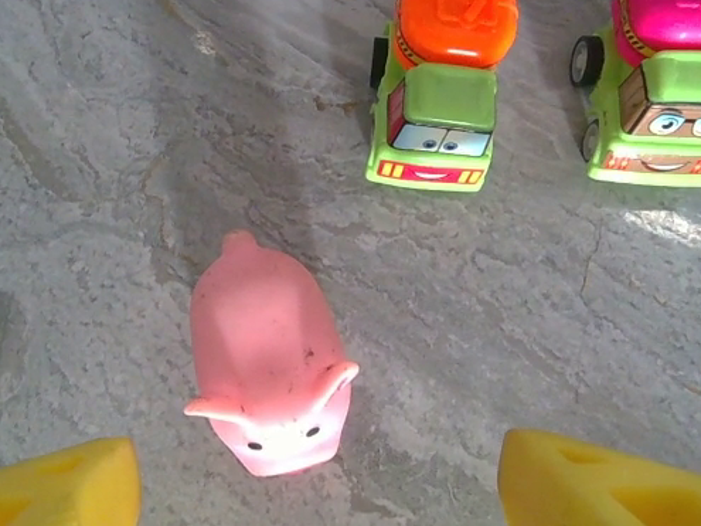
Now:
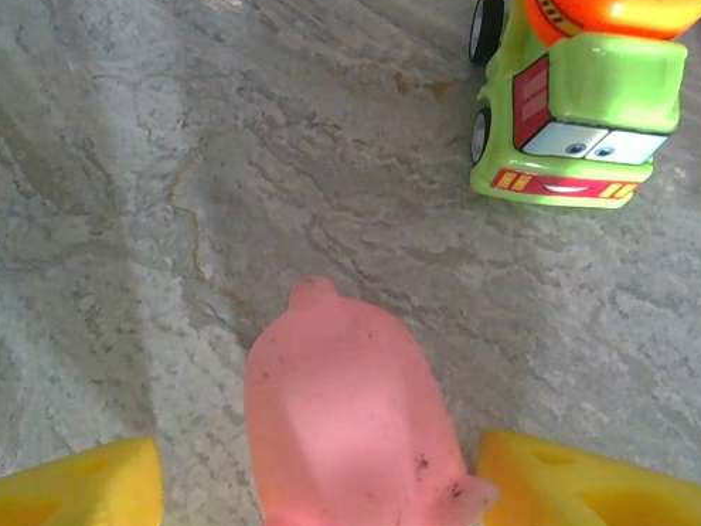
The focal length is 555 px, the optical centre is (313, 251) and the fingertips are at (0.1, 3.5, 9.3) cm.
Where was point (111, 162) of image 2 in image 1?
[99, 162]
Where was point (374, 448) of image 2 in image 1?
[275, 342]
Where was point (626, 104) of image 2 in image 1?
[455, 111]
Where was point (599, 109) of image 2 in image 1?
[436, 115]
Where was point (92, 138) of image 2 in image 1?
[85, 144]
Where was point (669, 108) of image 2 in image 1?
[485, 114]
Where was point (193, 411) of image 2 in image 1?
[157, 344]
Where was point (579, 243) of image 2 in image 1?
[449, 218]
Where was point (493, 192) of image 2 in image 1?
[381, 179]
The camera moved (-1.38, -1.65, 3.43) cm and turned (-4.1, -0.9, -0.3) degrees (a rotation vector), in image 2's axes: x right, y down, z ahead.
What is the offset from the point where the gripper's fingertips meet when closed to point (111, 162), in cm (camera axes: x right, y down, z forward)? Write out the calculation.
Same point in image 1: (99, 162)
Lens distortion: small
With the camera's turn undone = (99, 162) rotated by (4.1, 0.9, 0.3) degrees = (107, 120)
Disparity in y = 120 − 162 = -42 px
Pixels from centre = 120 − 251 = -131 px
Depth = (focal length × move down − pixels from centre × move ahead) ÷ disparity = (555 × (-1.65) − (-131) × 3.43) ÷ (-42) = (-915.75 − (-449.33)) ÷ (-42) = -466.42 ÷ (-42) = 11.1 cm
Right of the camera = (x − centre x) × depth ÷ focal length = (111 − 313) × 11.1 ÷ 555 = -4.0 cm
Down from the camera = (y − centre y) × depth ÷ focal length = (162 − 251) × 11.1 ÷ 555 = -1.8 cm
From the fingertips = (right, down, depth) − fingertips = (-4.0, -1.8, 11.1) − (0.1, 3.5, 9.3) = (-4.1, -5.3, 1.8) cm
Between the fingers? no
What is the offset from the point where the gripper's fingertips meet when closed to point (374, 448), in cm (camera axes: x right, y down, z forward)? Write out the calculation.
Same point in image 1: (275, 342)
Lens distortion: small
With the camera's turn undone = (275, 342) rotated by (4.1, 0.9, 0.3) degrees = (284, 301)
Disparity in y = 301 − 448 = -147 px
Pixels from centre = 301 − 251 = 50 px
Depth = (focal length × move down − pixels from centre × move ahead) ÷ disparity = (555 × (-1.65) − 50 × 3.43) ÷ (-147) = (-915.75 − 171.5) ÷ (-147) = -1087.25 ÷ (-147) = 7.4 cm
Right of the camera = (x − centre x) × depth ÷ focal length = (374 − 313) × 7.4 ÷ 555 = 0.8 cm
Down from the camera = (y − centre y) × depth ÷ focal length = (448 − 251) × 7.4 ÷ 555 = 2.6 cm
From the fingertips = (right, down, depth) − fingertips = (0.8, 2.6, 7.4) − (0.1, 3.5, 9.3) = (0.7, -0.9, -1.9) cm
Between the fingers? maybe
